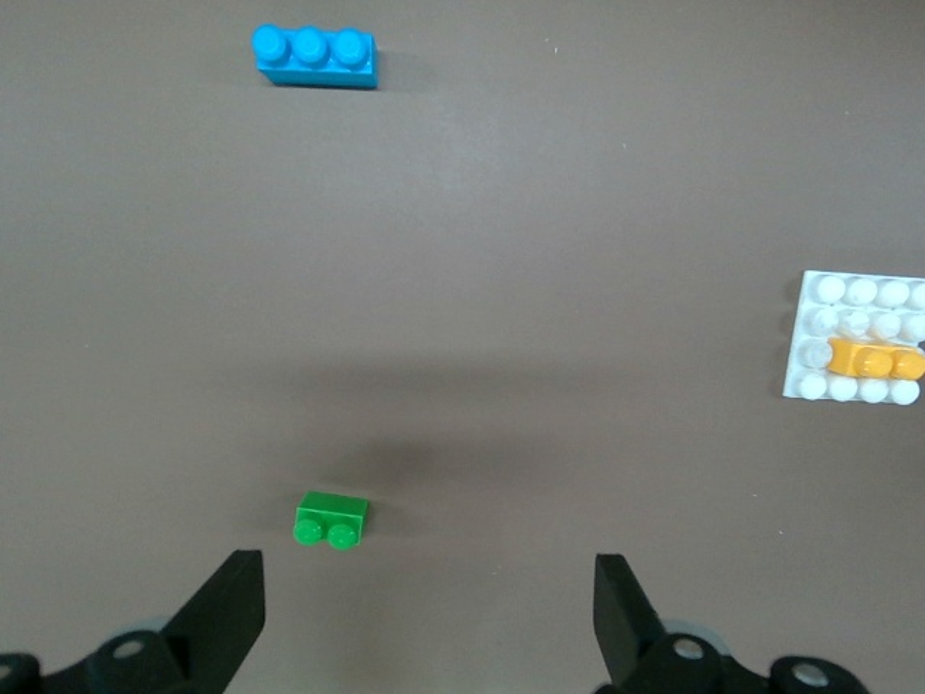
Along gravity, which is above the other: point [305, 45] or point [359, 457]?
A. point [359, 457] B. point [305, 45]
B

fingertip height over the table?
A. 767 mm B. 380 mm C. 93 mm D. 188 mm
B

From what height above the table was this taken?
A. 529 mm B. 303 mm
A

